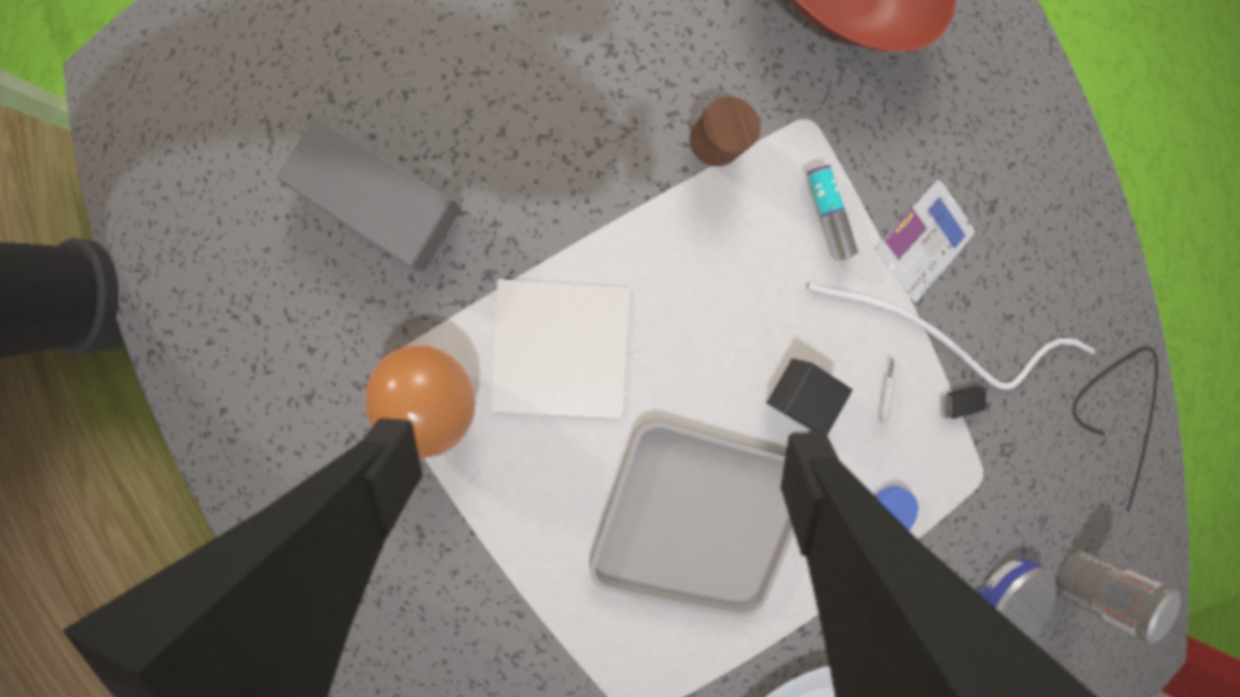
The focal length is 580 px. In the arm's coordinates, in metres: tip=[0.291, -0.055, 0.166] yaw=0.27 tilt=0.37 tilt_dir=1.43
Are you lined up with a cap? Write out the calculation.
Cap: pixel (900, 504)
Going straight down, the gripper lands at: (571, 353)
Offset right in the picture ≈ 0.242 m
Offset up in the picture ≈ -0.114 m
Picture right, in the arm's axes = (cos(yaw), sin(yaw)) = (cos(0.27), sin(0.27)) = (0.964, 0.267)
Picture up, in the arm's axes = (-sin(yaw), cos(yaw)) = (-0.267, 0.964)
Move = offset right × picture right + offset up × picture up = 0.242 × (0.964, 0.267) + (-0.114) × (-0.267, 0.964) = (0.264, -0.045) m
Goal = tip + move = (0.291, -0.055) + (0.264, -0.045) = (0.555, -0.100) m
Distance to move = √(0.264² + (-0.045)²) = 0.268 m
Lined up (within 0.02 m)? 0.268 ≥ 0.02, so no
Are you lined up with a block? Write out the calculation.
Block: pixel (369, 194)
Going straight down, the gripper lands at: (571, 353)
Offset right in the picture ≈ -0.125 m
Offset up in the picture ≈ 0.094 m
Picture right, in the arm's axes = (cos(yaw), sin(yaw)) = (cos(0.27), sin(0.27)) = (0.964, 0.267)
Picture up, in the arm's axes = (-sin(yaw), cos(yaw)) = (-0.267, 0.964)
Move = offset right × picture right + offset up × picture up = -0.125 × (0.964, 0.267) + 0.094 × (-0.267, 0.964) = (-0.146, 0.057) m
Goal = tip + move = (0.291, -0.055) + (-0.146, 0.057) = (0.145, 0.002) m
Distance to move = √((-0.146)² + 0.057²) = 0.157 m
Lined up (within 0.02 m)? 0.157 ≥ 0.02, so no
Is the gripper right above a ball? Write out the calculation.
Ball: pixel (423, 396)
Going straight down, the gripper lands at: (571, 353)
Offset right in the picture ≈ -0.081 m
Offset up in the picture ≈ -0.019 m
Picture right, in the arm's axes = (cos(yaw), sin(yaw)) = (cos(0.27), sin(0.27)) = (0.964, 0.267)
Picture up, in the arm's axes = (-sin(yaw), cos(yaw)) = (-0.267, 0.964)
Move = offset right × picture right + offset up × picture up = -0.081 × (0.964, 0.267) + (-0.019) × (-0.267, 0.964) = (-0.073, -0.040) m
Goal = tip + move = (0.291, -0.055) + (-0.073, -0.040) = (0.218, -0.095) m
Distance to move = √((-0.073)² + (-0.040)²) = 0.083 m
Lined up (within 0.02 m)? 0.083 ≥ 0.02, so no
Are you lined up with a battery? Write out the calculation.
Battery: pixel (832, 211)
Going straight down, the gripper lands at: (571, 353)
Offset right in the picture ≈ 0.171 m
Offset up in the picture ≈ 0.098 m
Picture right, in the arm's axes = (cos(yaw), sin(yaw)) = (cos(0.27), sin(0.27)) = (0.964, 0.267)
Picture up, in the arm's axes = (-sin(yaw), cos(yaw)) = (-0.267, 0.964)
Move = offset right × picture right + offset up × picture up = 0.171 × (0.964, 0.267) + 0.098 × (-0.267, 0.964) = (0.139, 0.140) m
Goal = tip + move = (0.291, -0.055) + (0.139, 0.140) = (0.430, 0.085) m
Distance to move = √(0.139² + 0.140²) = 0.197 m
Lined up (within 0.02 m)? 0.197 ≥ 0.02, so no
